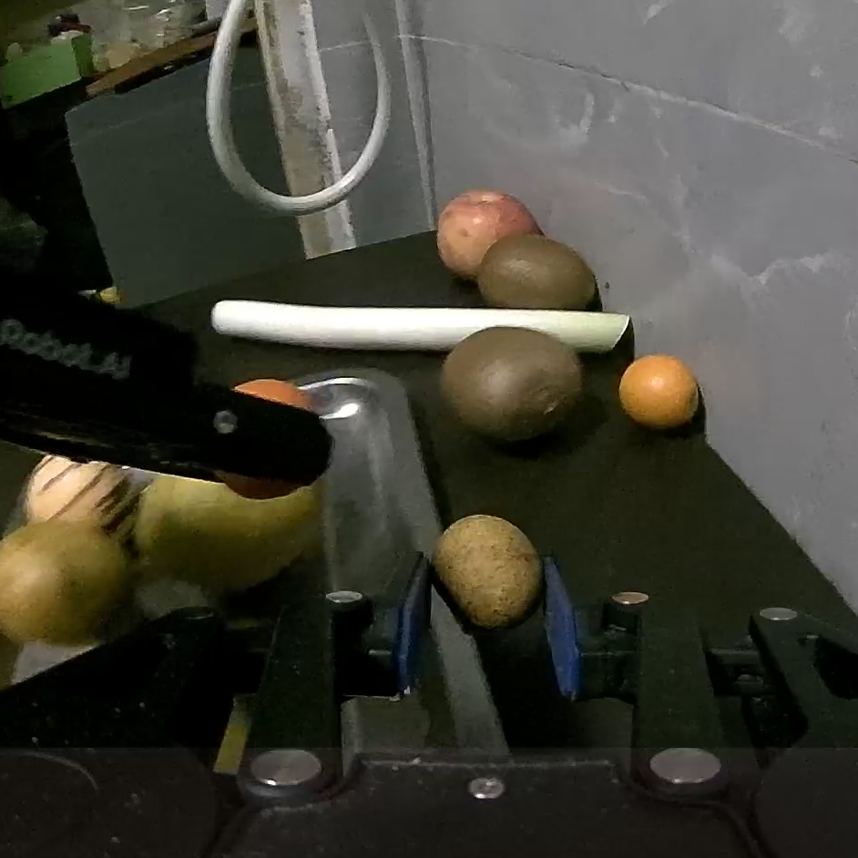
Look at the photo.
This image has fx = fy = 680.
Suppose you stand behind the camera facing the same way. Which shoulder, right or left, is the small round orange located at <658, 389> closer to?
right
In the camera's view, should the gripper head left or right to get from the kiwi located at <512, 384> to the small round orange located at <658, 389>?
right
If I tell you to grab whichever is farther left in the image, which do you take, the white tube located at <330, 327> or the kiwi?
the white tube
